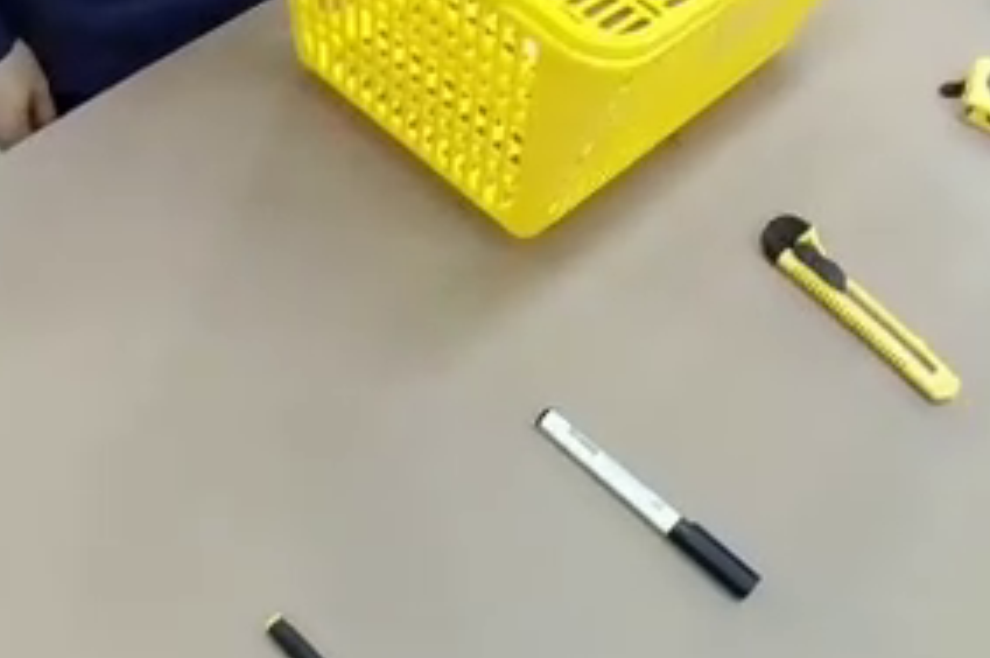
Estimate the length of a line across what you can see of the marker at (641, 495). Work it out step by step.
Actual span ~ 13.7 cm
Edge pixels: (544, 413), (752, 590)
Apparent span = sqrt((752 - 544)**2 + (590 - 413)**2) = 273 px
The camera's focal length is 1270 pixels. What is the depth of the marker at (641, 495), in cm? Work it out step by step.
Distance from the camera = focal length * actual span / apparent span = 1270 * 13.7 / 273 = 63.7 cm
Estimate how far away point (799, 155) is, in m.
0.754
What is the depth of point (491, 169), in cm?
64.4
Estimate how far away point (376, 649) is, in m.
0.572
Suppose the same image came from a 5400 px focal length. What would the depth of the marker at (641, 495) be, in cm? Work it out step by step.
Distance from the camera = focal length * actual span / apparent span = 5400 * 13.7 / 273 = 271.0 cm
